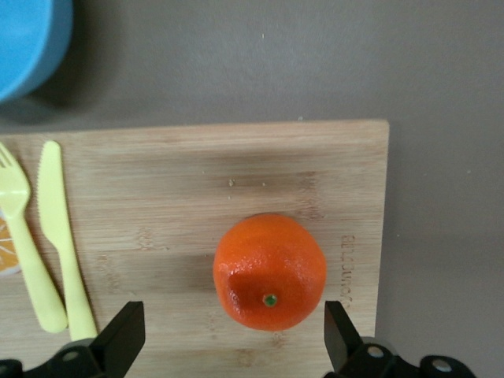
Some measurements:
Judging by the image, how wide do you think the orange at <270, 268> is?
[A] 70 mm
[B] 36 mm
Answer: A
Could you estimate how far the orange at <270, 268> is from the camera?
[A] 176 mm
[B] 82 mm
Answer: A
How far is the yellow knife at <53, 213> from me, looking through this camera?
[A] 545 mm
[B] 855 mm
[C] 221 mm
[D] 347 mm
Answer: C
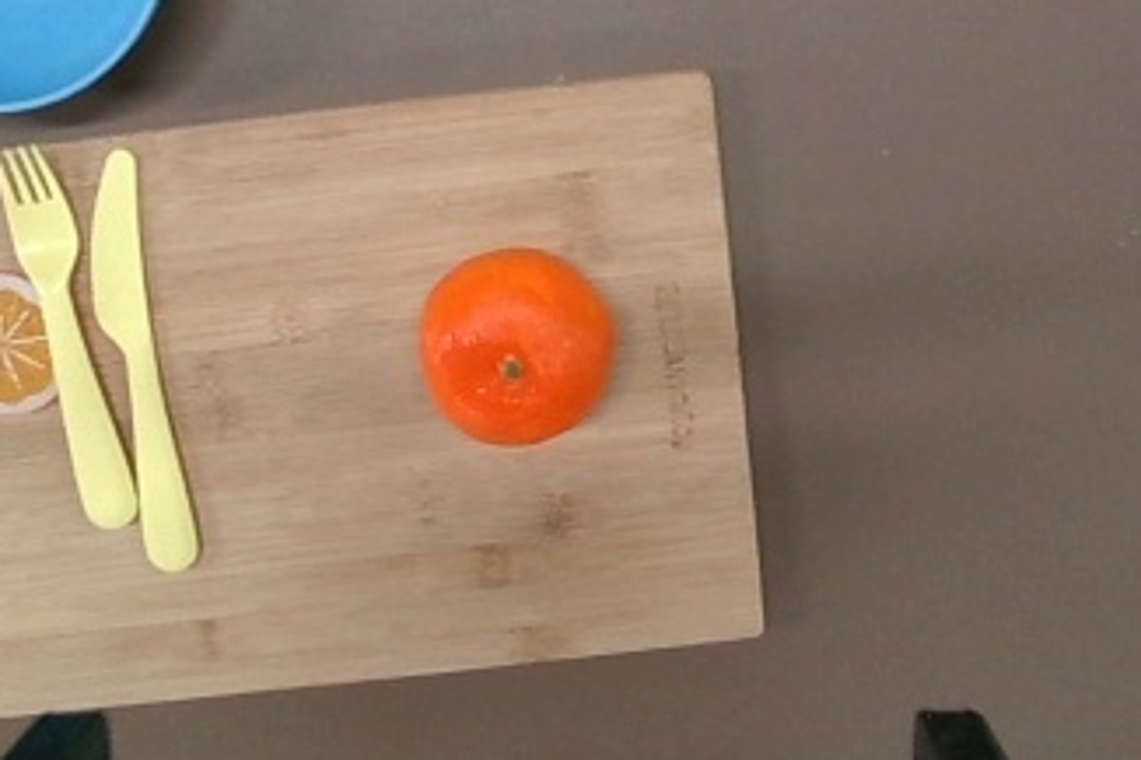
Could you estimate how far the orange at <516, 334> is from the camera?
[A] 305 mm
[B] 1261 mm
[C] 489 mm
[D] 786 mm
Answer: C
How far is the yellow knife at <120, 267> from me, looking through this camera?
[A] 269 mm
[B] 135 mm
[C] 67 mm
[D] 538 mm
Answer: D
